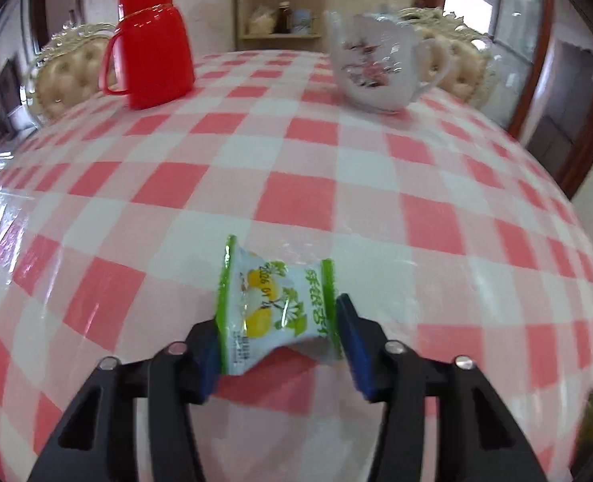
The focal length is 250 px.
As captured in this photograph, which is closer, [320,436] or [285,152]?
[320,436]

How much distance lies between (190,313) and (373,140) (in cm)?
24.1

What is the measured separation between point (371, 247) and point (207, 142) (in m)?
0.19

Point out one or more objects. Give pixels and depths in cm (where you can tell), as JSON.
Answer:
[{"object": "white flowered teapot", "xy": [379, 63], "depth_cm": 23.2}, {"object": "red thermos jug", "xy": [150, 45]}, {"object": "round table", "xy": [369, 202], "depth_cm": 18.3}]

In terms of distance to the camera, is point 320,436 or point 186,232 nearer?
point 320,436

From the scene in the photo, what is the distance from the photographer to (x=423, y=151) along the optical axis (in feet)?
0.80

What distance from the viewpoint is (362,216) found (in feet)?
0.57

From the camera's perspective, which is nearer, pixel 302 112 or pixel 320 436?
pixel 320 436

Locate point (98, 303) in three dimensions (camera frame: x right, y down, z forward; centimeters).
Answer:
(-12.5, 4.0, 11.5)

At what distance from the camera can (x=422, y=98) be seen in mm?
386

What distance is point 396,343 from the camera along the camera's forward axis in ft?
0.26

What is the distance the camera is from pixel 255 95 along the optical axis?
0.31 m

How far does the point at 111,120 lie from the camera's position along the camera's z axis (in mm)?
283

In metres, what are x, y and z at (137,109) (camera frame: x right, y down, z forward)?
(-0.258, -0.217, 0.299)

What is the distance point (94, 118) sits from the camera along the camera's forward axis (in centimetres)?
30.1

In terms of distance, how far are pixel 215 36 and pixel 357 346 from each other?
3.748ft

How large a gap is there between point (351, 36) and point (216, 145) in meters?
0.23

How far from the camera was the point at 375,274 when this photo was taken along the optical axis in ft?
0.47
